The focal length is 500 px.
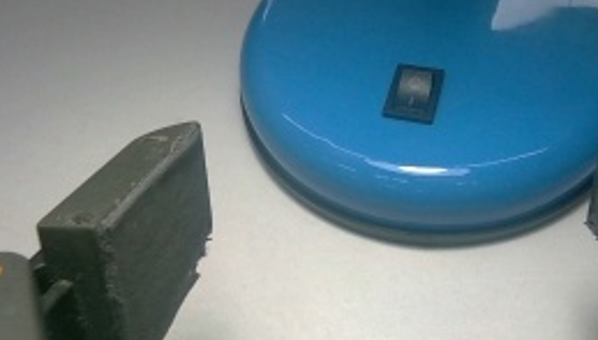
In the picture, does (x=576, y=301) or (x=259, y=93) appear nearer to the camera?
(x=576, y=301)

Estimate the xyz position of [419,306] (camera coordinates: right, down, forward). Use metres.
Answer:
(0.034, 0.039, 0.141)

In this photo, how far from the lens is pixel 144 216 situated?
7.8cm

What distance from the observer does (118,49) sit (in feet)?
0.73

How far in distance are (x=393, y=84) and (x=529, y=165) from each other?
0.05 meters

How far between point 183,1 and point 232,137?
0.09m

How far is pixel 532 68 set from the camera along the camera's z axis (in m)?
0.15

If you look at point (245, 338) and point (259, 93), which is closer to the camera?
point (245, 338)

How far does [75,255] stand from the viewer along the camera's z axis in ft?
0.23

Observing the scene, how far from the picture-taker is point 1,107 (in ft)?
0.71

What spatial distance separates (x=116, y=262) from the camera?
0.07 m

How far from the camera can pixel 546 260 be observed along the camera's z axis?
14.0 cm

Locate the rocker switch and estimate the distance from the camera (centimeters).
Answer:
(412, 93), 15.0 centimeters

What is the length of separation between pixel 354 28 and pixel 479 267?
0.09 meters

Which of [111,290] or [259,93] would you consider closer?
[111,290]

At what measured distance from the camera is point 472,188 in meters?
0.14

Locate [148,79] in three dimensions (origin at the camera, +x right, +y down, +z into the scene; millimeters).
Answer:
(-60, -37, 210)

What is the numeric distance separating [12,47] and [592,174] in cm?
24.1
